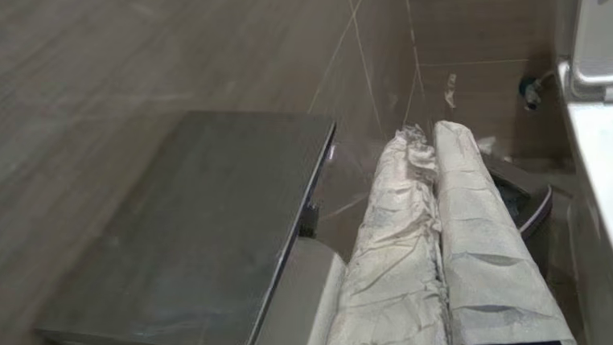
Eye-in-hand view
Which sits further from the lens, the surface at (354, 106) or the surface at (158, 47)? surface at (354, 106)
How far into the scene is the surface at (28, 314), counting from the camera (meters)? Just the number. 0.250
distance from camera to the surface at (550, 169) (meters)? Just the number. 1.193
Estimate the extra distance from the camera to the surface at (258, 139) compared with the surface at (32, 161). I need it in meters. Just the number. 0.079
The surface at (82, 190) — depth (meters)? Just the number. 0.277
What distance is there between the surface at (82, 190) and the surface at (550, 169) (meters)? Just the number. 1.153
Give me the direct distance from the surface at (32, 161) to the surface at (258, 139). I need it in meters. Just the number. 0.123
